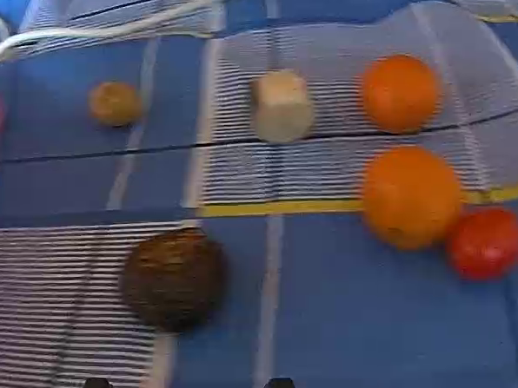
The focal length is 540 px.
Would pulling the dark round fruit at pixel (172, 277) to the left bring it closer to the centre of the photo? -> no
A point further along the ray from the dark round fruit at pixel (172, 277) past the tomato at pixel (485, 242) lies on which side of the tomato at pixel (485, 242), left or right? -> right
